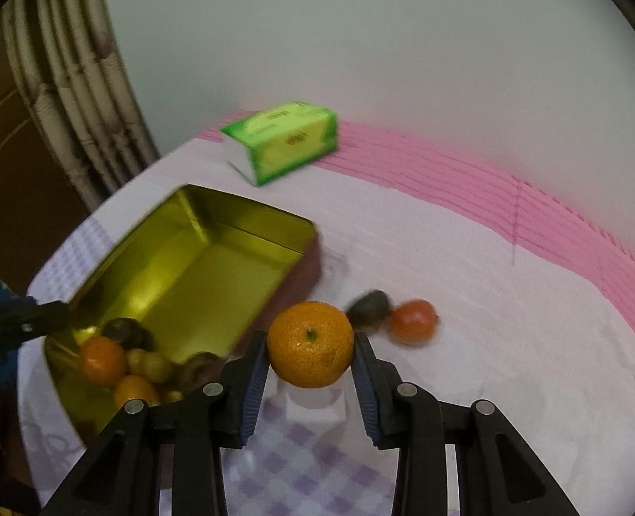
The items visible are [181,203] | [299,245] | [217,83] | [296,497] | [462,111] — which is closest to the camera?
[296,497]

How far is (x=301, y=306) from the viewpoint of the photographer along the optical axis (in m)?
0.113

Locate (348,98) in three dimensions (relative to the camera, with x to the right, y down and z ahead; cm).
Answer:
(5.3, -26.5, 39.1)

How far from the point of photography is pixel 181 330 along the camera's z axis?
0.656ft

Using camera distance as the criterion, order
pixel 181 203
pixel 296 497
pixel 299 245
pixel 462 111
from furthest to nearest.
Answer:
1. pixel 462 111
2. pixel 181 203
3. pixel 299 245
4. pixel 296 497

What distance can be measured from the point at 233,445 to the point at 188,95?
32.79 inches

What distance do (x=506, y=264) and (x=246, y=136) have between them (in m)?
0.311

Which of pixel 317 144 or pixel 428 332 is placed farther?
pixel 317 144

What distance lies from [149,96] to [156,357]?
39.58 inches

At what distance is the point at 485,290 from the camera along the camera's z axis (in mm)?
199

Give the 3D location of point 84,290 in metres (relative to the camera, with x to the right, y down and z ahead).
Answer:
(-0.219, 0.028, 0.182)

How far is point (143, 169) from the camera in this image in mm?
973

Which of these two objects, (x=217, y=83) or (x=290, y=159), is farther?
(x=217, y=83)

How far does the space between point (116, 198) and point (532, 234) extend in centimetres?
61.0

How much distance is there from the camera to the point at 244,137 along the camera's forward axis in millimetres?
286

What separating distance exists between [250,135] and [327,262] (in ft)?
0.585

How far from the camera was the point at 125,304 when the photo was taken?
8.62 inches

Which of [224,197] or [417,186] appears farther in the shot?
[417,186]

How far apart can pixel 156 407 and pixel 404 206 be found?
27.4 cm

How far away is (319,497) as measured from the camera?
11.6cm

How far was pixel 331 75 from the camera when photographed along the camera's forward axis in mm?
374

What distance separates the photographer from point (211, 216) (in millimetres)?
278

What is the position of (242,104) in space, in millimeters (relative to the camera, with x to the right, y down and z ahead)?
(-169, -357, 534)
